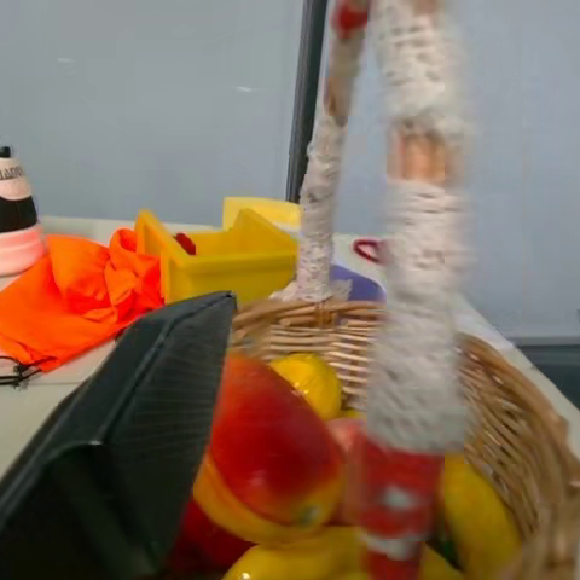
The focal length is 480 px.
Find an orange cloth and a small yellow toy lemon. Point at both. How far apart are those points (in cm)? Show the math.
Orange cloth: pixel (86, 290), depth ≈ 41.6 cm
Small yellow toy lemon: pixel (314, 380), depth ≈ 26.0 cm
Difference in the image plane ≈ 22.3 cm
Depth difference = 41.6 − 26.0 = 15.6 cm
Distance = √(difference in the image plane² + depth difference²) = √(22.3² + 15.6²) = 27.2 cm
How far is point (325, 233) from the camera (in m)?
0.27
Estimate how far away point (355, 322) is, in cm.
30.0
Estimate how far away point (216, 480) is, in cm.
16.1
